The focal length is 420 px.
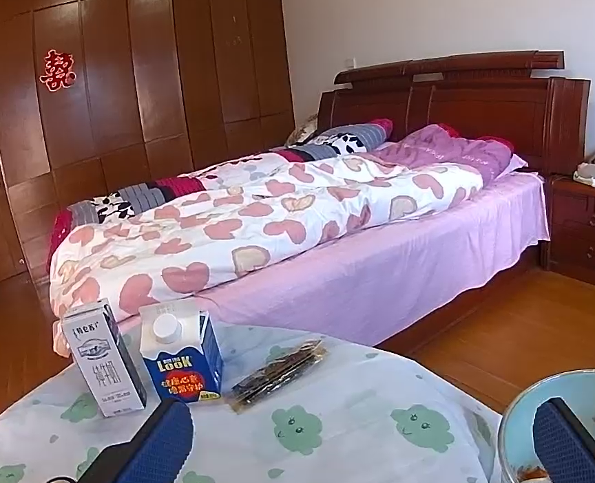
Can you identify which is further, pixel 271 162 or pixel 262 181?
pixel 271 162

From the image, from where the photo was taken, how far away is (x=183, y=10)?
3.214m

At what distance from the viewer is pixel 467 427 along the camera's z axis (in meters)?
0.355

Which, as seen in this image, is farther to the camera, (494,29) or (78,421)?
(494,29)

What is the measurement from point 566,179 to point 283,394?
1824 millimetres

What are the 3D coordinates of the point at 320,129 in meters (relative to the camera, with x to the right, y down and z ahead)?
(0.163, -0.874, 3.247)

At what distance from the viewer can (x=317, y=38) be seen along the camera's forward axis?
11.289 ft

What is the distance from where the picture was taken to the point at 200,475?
33.8 centimetres

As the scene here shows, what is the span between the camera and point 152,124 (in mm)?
3324

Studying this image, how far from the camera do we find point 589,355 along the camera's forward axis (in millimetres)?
1192

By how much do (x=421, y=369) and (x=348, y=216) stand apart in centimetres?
90.6

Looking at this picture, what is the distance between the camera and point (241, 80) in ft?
12.025

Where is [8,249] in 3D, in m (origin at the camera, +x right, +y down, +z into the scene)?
(-2.601, -0.005, 3.160)

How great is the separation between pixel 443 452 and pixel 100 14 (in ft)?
12.151

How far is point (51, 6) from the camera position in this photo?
2.584m

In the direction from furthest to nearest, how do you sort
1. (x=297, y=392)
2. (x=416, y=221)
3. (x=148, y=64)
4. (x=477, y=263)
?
(x=148, y=64) > (x=477, y=263) > (x=416, y=221) > (x=297, y=392)

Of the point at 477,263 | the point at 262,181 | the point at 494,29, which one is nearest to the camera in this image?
the point at 477,263

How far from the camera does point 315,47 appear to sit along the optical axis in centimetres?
349.8

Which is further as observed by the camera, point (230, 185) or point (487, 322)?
point (230, 185)

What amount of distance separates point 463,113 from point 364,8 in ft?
4.437

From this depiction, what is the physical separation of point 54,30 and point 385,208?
10.017ft

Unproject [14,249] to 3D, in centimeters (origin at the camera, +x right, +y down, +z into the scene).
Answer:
(-254.9, -0.2, 318.4)

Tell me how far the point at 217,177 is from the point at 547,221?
1594mm
